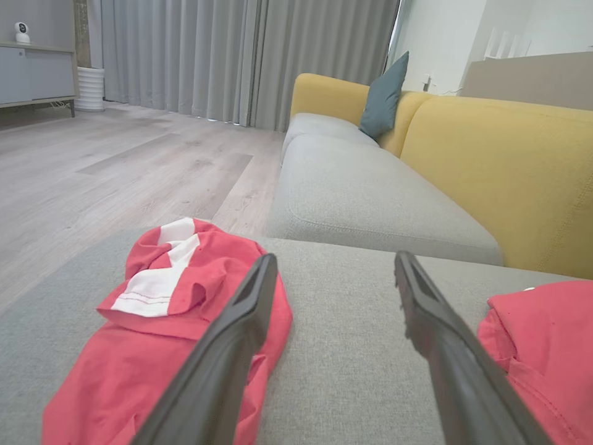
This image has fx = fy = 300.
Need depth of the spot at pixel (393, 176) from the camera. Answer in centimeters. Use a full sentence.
From the viewpoint of this photo, the spot at pixel (393, 176) is 97.5 centimeters away.
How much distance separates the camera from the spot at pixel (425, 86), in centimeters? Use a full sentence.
The distance from the camera to the spot at pixel (425, 86) is 216.7 centimeters.
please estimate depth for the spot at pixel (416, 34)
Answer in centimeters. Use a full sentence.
The range from the camera to the spot at pixel (416, 34) is 251.2 centimeters.
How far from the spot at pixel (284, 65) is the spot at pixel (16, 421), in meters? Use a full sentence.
The vector from the spot at pixel (16, 421) to the spot at pixel (284, 65) has a length of 3.703 meters.
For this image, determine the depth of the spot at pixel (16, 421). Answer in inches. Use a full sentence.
The z-distance from the camera to the spot at pixel (16, 421) is 7.8 inches.
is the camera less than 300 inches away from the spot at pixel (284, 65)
Yes
